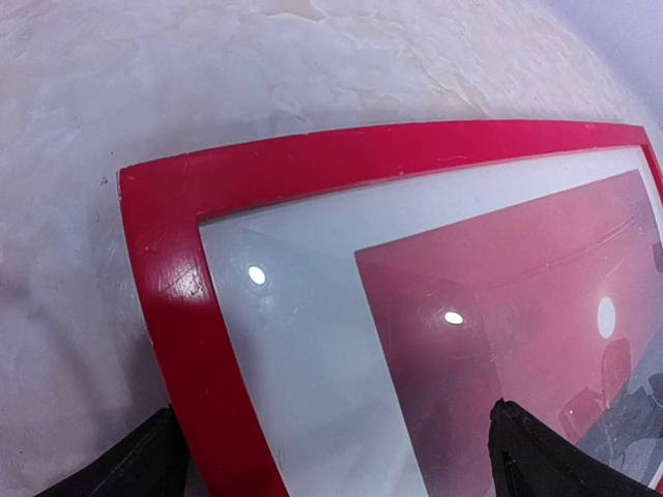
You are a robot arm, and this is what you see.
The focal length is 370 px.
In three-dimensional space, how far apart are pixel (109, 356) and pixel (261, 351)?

5 cm.

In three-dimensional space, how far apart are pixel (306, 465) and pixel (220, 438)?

3 cm.

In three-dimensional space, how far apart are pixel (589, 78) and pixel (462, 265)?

30 cm.

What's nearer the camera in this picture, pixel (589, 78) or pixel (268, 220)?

Pixel (268, 220).

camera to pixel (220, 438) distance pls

9 cm.

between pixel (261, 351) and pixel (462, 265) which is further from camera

Pixel (462, 265).

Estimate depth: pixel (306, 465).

10 cm.

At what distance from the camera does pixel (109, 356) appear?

9 cm.

